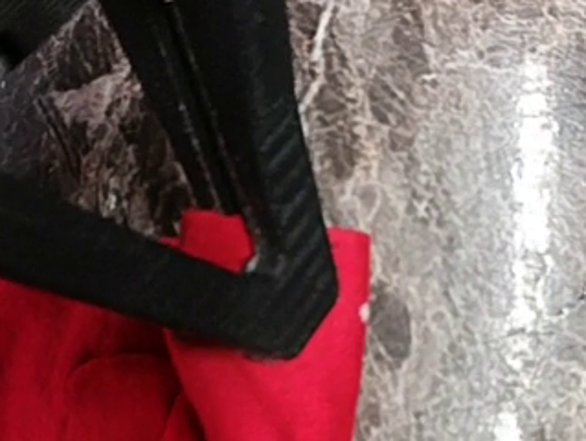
Question: Can you tell how far point (394,390) is from the camera? Roughly is fine.
Answer: 116mm

Question: How much deeper does point (473,193) sit in the image than point (206,285)? Roughly is fine.
Answer: 43mm

Question: From where the camera sits, does point (487,87) lie nearer than point (270,219)?
Answer: No

Question: Give me the range from the camera to point (149,142). Roughly is fine.
Answer: 129mm

Question: Give me the depth of point (439,57). Roughly is fine.
Answer: 129mm

Question: Give me the direct distance from point (487,87) to point (206,285). Roughly is fine.
Answer: 79mm

Question: distance from point (270,219) to point (439,57)? Roughly is fine.
Answer: 65mm

